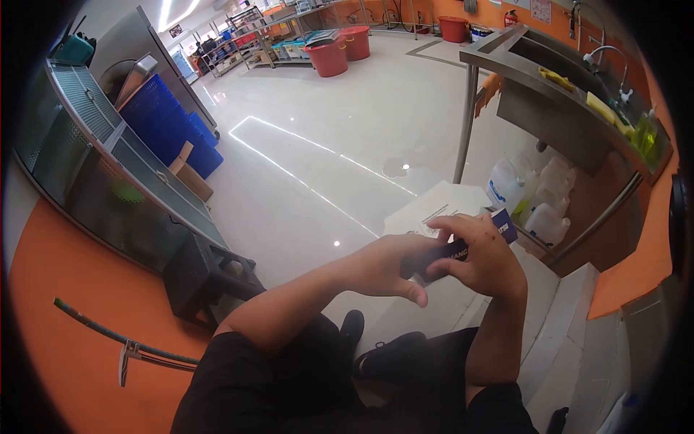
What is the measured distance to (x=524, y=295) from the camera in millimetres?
218

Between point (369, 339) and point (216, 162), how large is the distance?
1953 millimetres

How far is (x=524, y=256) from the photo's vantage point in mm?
566

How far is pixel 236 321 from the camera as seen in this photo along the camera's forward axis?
0.287 meters

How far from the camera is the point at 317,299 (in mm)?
307

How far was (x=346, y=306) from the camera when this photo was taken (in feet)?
2.707

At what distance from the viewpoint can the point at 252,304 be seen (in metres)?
0.296

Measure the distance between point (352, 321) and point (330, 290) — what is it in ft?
1.814

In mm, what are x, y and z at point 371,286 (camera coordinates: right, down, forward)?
(32, 82, 286)

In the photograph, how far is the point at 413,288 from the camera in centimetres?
26.8

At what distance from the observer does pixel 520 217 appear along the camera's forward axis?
91.2cm

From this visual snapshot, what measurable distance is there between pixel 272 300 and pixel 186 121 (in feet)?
6.147

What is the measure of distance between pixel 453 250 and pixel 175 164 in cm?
199.2

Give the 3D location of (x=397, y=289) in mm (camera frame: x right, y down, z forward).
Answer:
(65, 83, 274)

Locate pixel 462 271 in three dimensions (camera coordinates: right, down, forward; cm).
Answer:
(14.7, 6.0, 25.2)

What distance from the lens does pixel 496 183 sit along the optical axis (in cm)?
87.6
